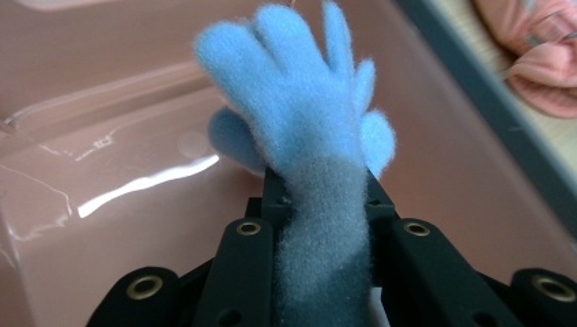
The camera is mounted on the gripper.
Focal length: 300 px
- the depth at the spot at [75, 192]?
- about 0.145 metres
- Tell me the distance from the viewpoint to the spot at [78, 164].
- about 0.150 metres
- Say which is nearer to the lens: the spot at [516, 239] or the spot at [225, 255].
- the spot at [225, 255]
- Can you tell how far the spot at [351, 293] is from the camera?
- about 0.071 metres
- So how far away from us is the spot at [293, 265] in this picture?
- about 0.072 metres
